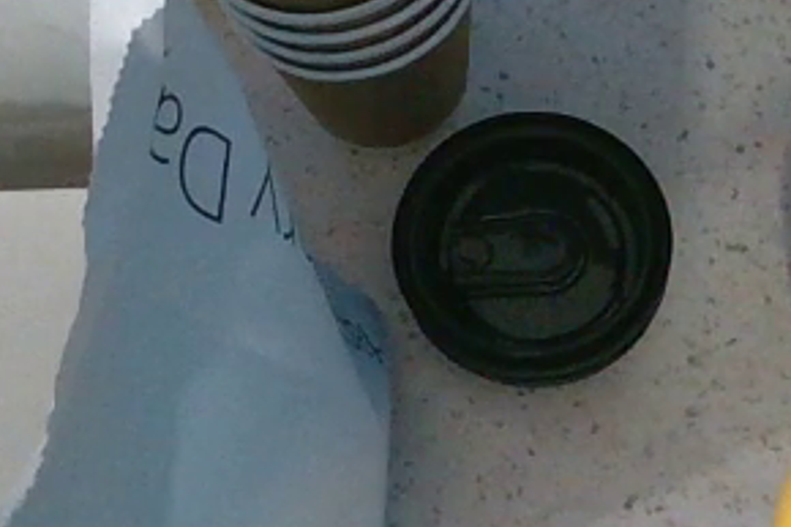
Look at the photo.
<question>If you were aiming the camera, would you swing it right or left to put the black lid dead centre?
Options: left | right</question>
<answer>right</answer>
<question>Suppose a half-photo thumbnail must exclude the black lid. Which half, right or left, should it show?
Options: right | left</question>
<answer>left</answer>
